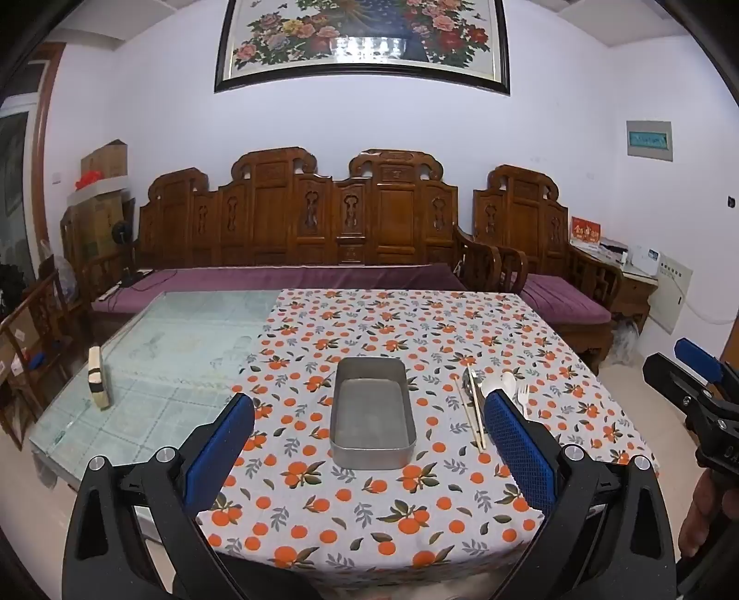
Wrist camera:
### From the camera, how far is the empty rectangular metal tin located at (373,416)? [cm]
Roughly 46.3 cm.

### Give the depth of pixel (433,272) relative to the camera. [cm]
Depth: 143.5 cm.

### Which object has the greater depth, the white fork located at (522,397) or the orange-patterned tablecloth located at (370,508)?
It's the white fork.

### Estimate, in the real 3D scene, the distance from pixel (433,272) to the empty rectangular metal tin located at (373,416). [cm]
Looks like 109.8 cm.

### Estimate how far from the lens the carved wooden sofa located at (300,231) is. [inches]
The camera is 59.3 in from the carved wooden sofa located at (300,231).

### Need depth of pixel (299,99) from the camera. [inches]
49.5 in or so.

